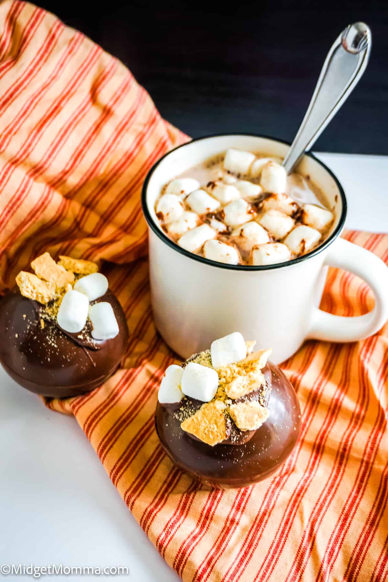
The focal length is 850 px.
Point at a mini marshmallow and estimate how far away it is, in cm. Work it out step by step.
Pixel: (72, 311)
Edge pixels: (69, 333), (77, 291)
Size in pixels = √((77 - 69)² + (333 - 291)²) = 43 px
True size ≈ 1.9 cm
Depth = focal length × true size / size in pixels = 850 × 1.9 / 43 = 37.6 cm
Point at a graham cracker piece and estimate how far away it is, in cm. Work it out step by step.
Pixel: (208, 423)
Edge pixels: (194, 436), (224, 406)
Size in pixels = √((224 - 194)² + (436 - 406)²) = 42 px
True size ≈ 1.7 cm
Depth = focal length × true size / size in pixels = 850 × 1.7 / 42 = 34.4 cm
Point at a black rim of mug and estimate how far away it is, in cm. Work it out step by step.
Pixel: (241, 267)
Edge pixels: (141, 206), (344, 220)
Size in pixels = √((344 - 141)² + (220 - 206)²) = 203 px
True size ≈ 8.9 cm
Depth = focal length × true size / size in pixels = 850 × 8.9 / 203 = 37.3 cm
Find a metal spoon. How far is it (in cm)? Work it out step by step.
Pixel: (332, 87)
Edge pixels: (287, 173), (365, 24)
Size in pixels = √((365 - 287)² + (173 - 24)²) = 168 px
True size ≈ 8.0 cm
Depth = focal length × true size / size in pixels = 850 × 8.0 / 168 = 40.5 cm
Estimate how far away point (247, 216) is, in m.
0.403
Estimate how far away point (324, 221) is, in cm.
39.9
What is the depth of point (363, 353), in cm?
42.5
